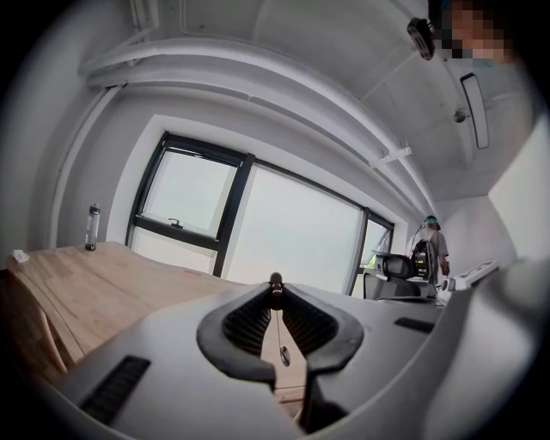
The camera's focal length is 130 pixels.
Estimate the distance between the camera and the spot at x=381, y=171. Tell me briefly. Answer: The spot at x=381, y=171 sits about 43.5 in away.
Which of the spot at x=216, y=182 and the spot at x=337, y=267 is at the front, depth-wise? Tell me briefly. Answer: The spot at x=216, y=182 is the nearer one.
How far would I have to move to get from the spot at x=261, y=260 to the spot at x=180, y=148 in a straight line? Tell me briefly. Answer: About 54.1 in apart.
the depth at the spot at x=247, y=274? Tell me briefly. Answer: The spot at x=247, y=274 sits about 47.4 in away.
i need the depth for the spot at x=261, y=260
Tell me briefly. Answer: Maybe 49.3 in.
Work out how far the spot at x=392, y=265 is from the camera's viewpoint. Tell me briefly. Answer: The spot at x=392, y=265 sits about 23.4 in away.
